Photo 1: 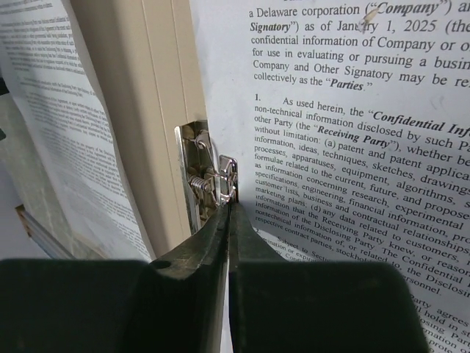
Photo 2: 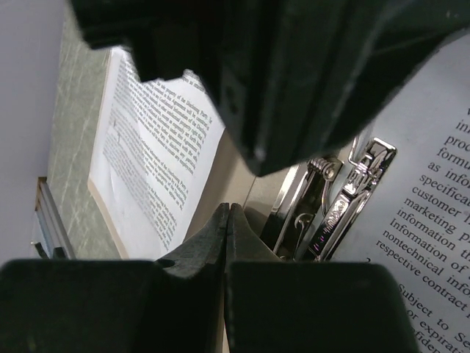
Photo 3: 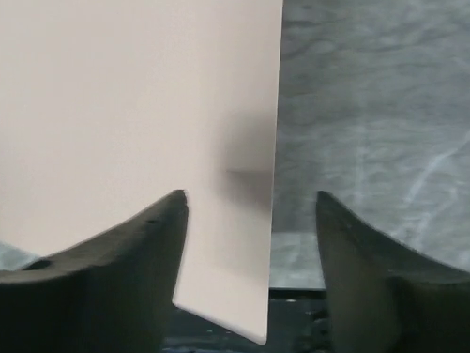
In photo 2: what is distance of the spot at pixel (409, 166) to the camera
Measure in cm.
9.5
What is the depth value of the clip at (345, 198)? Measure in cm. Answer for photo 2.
11.0
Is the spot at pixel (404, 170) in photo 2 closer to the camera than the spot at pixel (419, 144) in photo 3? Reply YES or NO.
YES
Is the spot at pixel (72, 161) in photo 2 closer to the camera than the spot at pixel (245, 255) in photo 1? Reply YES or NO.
NO
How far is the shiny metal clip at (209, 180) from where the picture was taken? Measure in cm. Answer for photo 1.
15.5
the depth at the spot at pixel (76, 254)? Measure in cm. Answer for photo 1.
43.5
